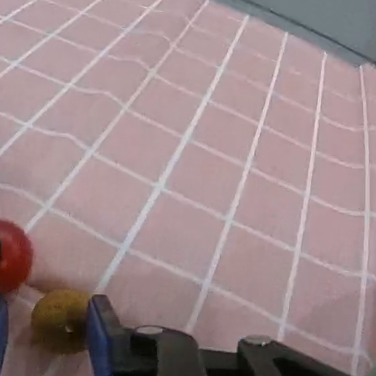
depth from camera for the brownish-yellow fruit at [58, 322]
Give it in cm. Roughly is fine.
Close to 14 cm.

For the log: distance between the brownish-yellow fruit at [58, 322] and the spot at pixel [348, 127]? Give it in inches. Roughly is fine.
Best guess: 11 in.

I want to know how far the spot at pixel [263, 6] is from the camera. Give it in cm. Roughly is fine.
154 cm.

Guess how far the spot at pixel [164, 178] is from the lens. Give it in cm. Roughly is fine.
That's 26 cm.

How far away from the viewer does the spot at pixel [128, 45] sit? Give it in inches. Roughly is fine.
13 in or so.

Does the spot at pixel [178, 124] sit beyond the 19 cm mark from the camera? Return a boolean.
true

